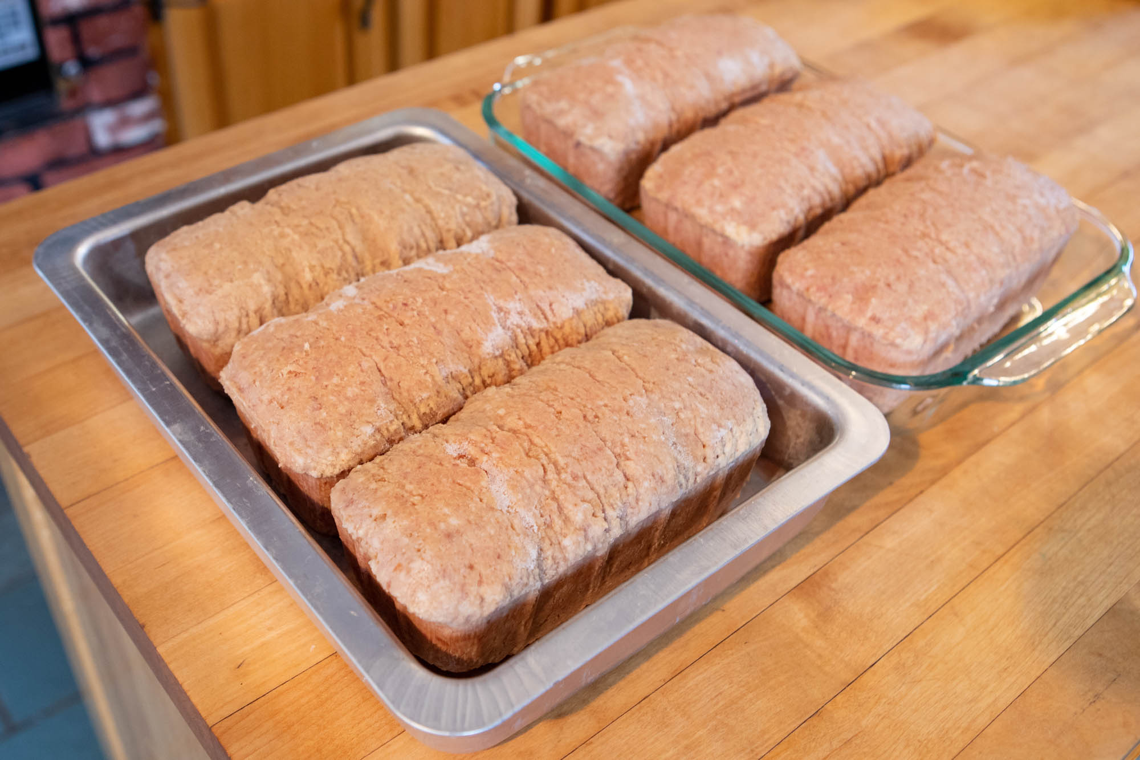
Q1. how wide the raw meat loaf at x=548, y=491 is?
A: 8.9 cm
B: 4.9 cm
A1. A: 8.9 cm

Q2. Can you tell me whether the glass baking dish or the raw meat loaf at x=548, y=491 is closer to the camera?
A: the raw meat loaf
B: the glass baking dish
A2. A: the raw meat loaf

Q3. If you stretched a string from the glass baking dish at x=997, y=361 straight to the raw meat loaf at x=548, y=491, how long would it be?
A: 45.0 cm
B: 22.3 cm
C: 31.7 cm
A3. B: 22.3 cm

